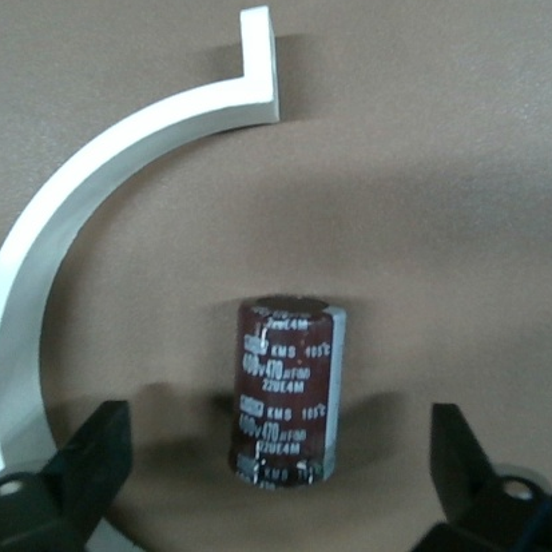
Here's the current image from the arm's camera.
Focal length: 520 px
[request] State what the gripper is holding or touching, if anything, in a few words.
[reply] Nothing, it's empty
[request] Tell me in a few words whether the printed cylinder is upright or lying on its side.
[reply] Standing upright
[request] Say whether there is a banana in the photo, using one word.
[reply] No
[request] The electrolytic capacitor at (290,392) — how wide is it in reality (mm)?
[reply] ~29 mm
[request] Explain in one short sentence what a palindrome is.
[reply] A palindrome is a word or phrase that reads the same forwards and backwards.
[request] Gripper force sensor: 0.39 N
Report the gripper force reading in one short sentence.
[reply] The gripper force sensor reads 0.39 N.
